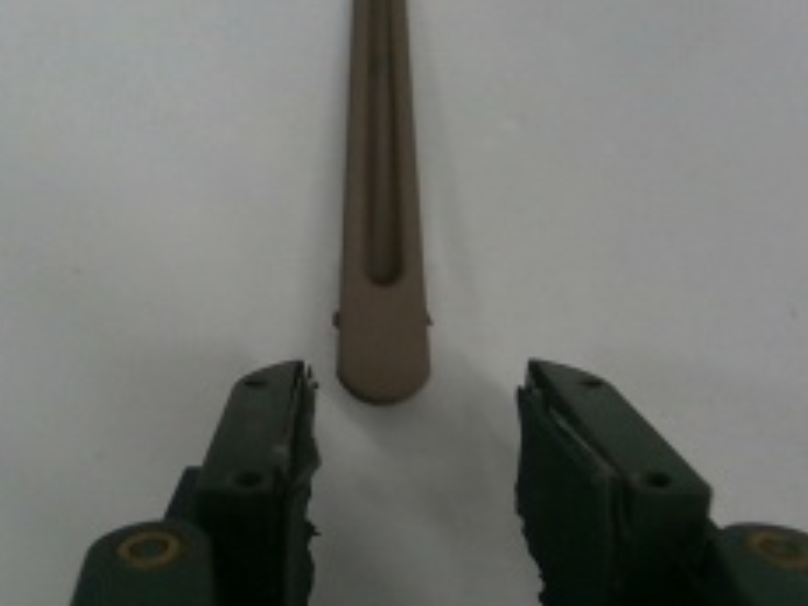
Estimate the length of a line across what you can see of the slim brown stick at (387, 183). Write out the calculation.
Actual span ≈ 1.1 cm
Edges: (344, 183), (417, 183)
Apparent span = 417 − 344 = 73 px
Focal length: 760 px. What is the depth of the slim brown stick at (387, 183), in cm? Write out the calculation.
Depth = focal length × actual span / apparent span = 760 × 1.1 / 73 = 11.5 cm
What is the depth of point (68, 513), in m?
0.127
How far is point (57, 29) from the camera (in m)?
0.132
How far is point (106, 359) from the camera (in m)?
0.128
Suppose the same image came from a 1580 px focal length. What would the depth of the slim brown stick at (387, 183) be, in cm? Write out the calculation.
Depth = focal length × actual span / apparent span = 1580 × 1.1 / 73 = 23.8 cm
